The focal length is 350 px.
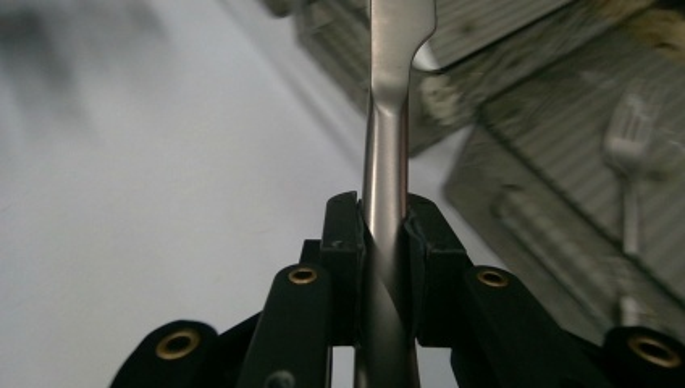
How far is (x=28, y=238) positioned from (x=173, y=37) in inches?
7.37

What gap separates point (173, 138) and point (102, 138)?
5.2 cm

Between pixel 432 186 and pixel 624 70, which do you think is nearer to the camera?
pixel 432 186

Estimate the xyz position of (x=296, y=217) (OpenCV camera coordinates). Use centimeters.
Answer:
(-2.8, 1.5, 21.8)

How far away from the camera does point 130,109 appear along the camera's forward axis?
0.262 m

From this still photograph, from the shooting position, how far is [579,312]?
0.166 meters

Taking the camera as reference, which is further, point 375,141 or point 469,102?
point 469,102

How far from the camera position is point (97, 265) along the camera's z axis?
0.206 metres

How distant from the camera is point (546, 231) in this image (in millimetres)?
158

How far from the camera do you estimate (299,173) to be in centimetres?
23.3

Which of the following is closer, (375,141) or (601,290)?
(375,141)

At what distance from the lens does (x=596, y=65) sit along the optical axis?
27.4cm

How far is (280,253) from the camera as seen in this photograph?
20.8 cm

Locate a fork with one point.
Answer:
(629,186)

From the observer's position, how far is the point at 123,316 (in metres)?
0.193

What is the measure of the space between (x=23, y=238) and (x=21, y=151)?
0.233 feet

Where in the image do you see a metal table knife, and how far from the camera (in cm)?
[388,138], 11.4 cm

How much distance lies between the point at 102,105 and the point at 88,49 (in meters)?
0.070

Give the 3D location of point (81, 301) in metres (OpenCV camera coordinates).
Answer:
(-0.147, 0.061, 0.197)
